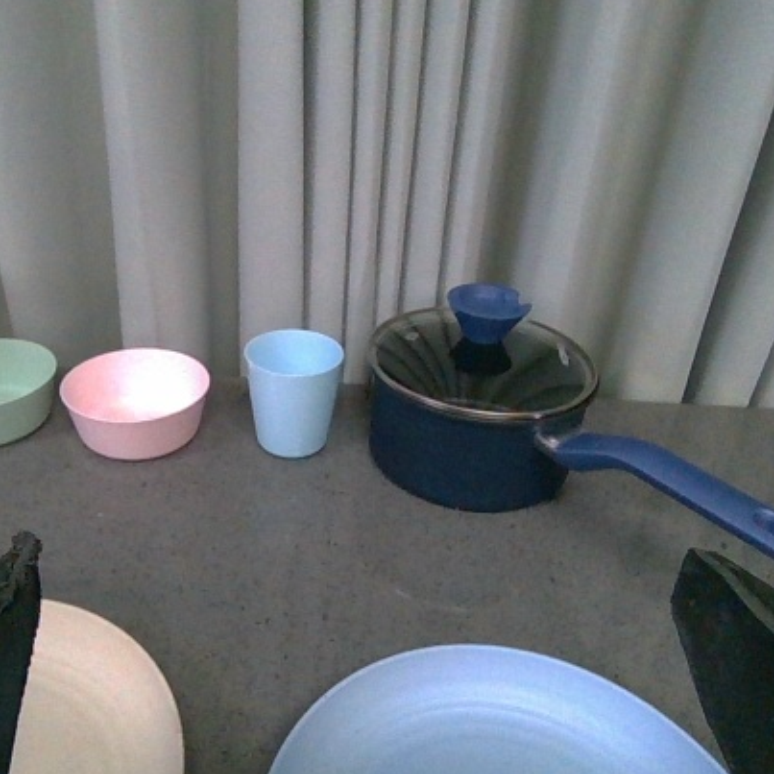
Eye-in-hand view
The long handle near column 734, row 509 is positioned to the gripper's right.
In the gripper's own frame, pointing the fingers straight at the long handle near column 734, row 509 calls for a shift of 23.7 centimeters to the right and 19.3 centimeters down.
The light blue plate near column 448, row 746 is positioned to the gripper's right.
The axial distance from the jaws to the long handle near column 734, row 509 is 25.7 centimeters.
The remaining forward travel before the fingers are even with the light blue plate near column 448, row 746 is 16.5 centimeters.
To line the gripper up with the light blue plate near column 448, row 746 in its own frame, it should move 7.1 centimeters to the right and 26.8 centimeters down.
